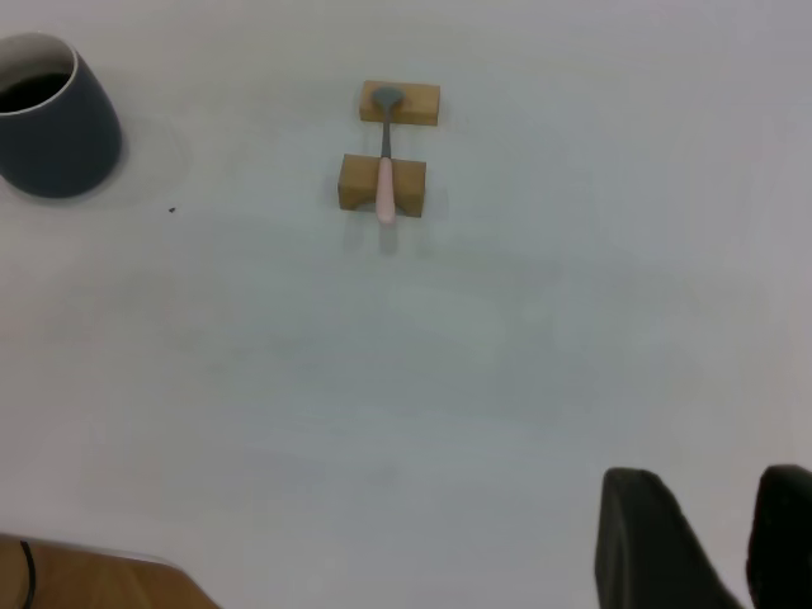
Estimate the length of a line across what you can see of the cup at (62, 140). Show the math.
Physical size ≈ 9.2 cm
Opposite edges: (62, 41), (62, 198)
Size in the image = 198 - 41 = 157 px
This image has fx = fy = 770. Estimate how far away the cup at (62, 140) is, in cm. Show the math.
Depth = focal length × physical size / size in the image = 770 × 9.2 / 157 = 45.1 cm
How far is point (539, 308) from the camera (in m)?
0.450
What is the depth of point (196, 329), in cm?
44.1
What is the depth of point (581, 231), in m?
0.476
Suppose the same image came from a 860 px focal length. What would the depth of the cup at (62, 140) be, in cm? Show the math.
Depth = focal length × physical size / size in the image = 860 × 9.2 / 157 = 50.4 cm
